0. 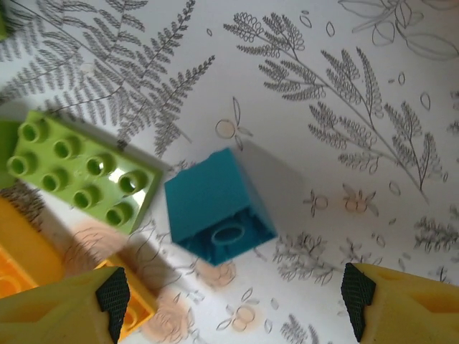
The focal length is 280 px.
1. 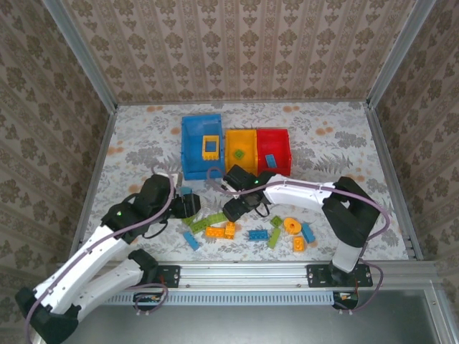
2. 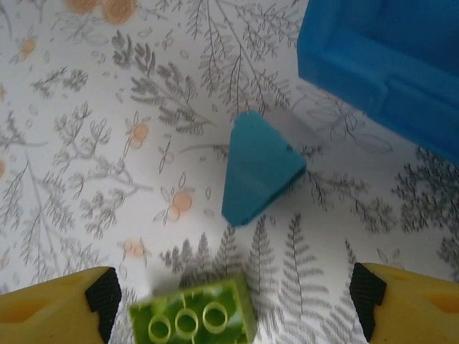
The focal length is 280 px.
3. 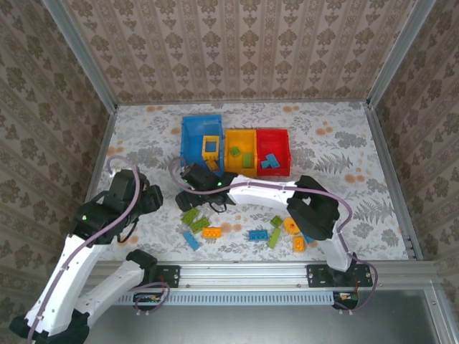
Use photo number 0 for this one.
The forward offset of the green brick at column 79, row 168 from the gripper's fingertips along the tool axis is 4.2 cm.
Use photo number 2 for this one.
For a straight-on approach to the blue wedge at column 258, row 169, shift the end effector 1.2 cm to the right and 1.5 cm up.
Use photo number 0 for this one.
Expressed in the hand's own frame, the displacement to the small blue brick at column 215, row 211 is 0.7 cm to the left, 1.9 cm up and 1.2 cm forward.
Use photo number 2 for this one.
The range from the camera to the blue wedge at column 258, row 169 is 13.6 cm.
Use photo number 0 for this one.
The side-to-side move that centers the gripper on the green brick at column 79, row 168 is 6.7 cm to the left.
